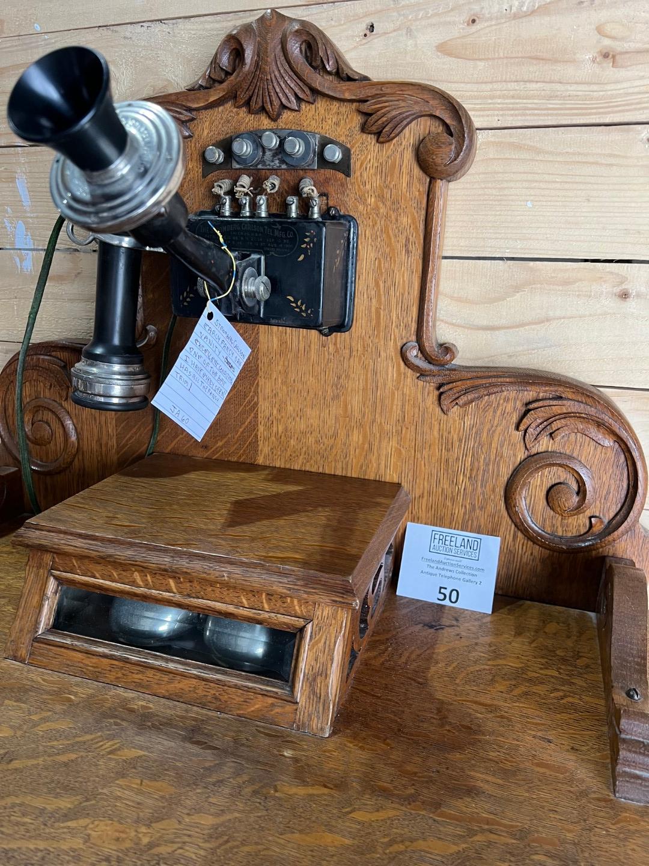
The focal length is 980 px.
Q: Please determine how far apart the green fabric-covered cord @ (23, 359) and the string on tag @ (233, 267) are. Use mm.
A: roughly 211 millimeters
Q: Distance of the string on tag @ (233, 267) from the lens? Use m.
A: roughly 0.78 meters
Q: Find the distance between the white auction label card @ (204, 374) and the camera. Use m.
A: roughly 0.80 meters
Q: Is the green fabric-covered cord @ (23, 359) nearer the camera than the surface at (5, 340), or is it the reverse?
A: the green fabric-covered cord @ (23, 359)
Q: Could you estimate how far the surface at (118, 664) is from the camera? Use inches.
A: roughly 27 inches
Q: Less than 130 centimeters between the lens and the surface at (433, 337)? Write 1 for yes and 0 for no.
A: 1
